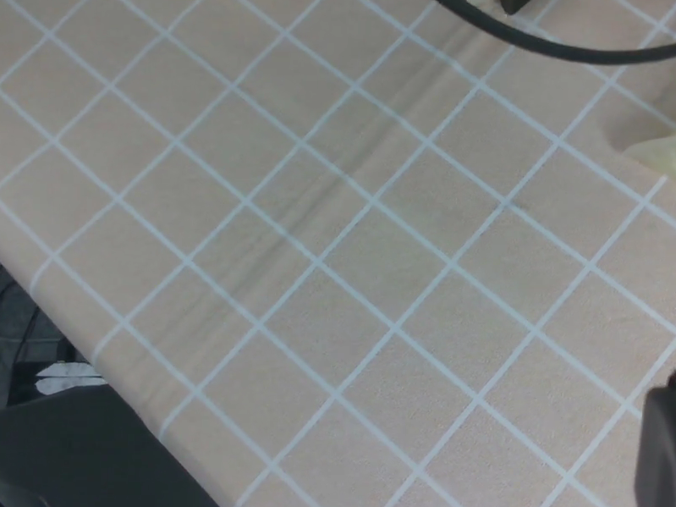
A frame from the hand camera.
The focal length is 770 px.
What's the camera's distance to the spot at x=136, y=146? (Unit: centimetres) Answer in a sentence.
The distance from the camera to the spot at x=136, y=146 is 40 centimetres.
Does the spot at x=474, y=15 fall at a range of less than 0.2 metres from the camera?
no
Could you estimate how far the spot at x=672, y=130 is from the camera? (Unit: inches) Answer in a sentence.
The spot at x=672, y=130 has a depth from the camera of 14 inches.
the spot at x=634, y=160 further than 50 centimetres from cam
no
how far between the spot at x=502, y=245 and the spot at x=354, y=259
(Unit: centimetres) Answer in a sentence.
The 3D distance between the spot at x=502, y=245 and the spot at x=354, y=259 comes to 7 centimetres.
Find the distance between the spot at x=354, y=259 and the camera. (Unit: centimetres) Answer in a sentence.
The spot at x=354, y=259 lies at roughly 36 centimetres from the camera.
